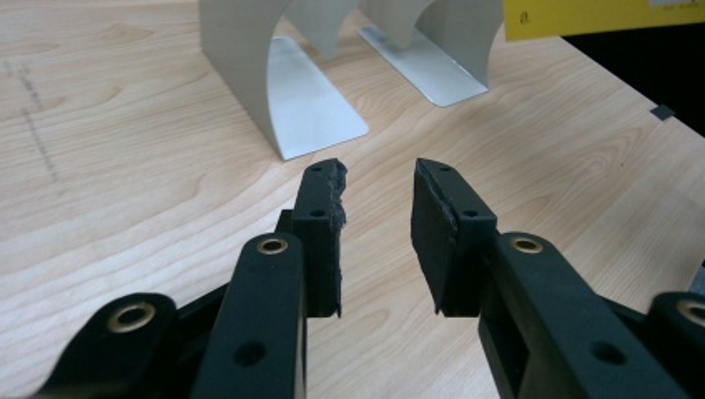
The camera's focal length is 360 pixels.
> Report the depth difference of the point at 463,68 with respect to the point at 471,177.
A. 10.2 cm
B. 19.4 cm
A
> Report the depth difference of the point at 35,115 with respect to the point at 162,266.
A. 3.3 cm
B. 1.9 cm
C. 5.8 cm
A
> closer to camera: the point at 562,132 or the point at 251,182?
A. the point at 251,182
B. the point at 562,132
A
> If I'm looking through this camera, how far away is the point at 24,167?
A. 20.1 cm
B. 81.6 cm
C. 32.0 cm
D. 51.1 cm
A
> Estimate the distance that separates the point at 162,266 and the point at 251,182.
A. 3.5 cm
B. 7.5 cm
B
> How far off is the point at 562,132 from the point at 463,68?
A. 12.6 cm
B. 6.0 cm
A
